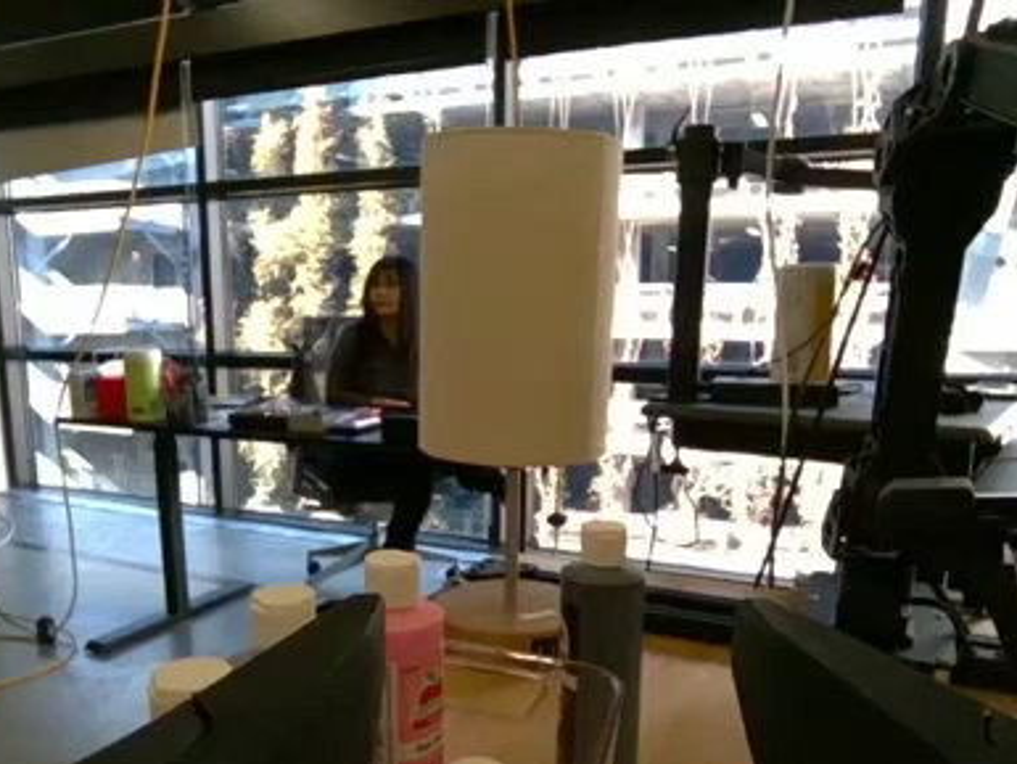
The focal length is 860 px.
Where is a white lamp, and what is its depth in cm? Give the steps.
Location: (519, 183)
Edges: (510, 633), (522, 130)
Apparent size = √((522 - 510)² + (633 - 130)²) = 503 px
Real size ≈ 38.4 cm
Distance from the camera = focal length · real size / apparent size = 860 · 38.4 / 503 = 65.7 cm
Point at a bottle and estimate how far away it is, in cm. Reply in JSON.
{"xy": [603, 596], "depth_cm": 48.5}
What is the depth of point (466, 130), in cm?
61.1
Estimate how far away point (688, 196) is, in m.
1.21
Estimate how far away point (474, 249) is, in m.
0.63
